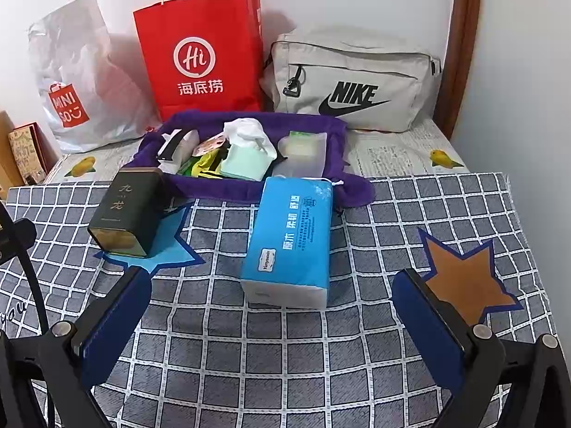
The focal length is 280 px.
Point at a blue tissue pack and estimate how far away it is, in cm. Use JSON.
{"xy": [288, 257], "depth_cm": 28.2}
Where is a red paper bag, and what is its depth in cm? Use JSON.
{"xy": [200, 45], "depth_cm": 47.2}
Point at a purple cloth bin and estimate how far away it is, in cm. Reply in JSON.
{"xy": [357, 191], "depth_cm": 40.0}
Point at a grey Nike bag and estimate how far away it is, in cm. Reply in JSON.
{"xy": [367, 79], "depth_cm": 50.0}
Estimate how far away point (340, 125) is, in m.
0.50
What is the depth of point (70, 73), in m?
0.41
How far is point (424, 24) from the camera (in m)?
0.55
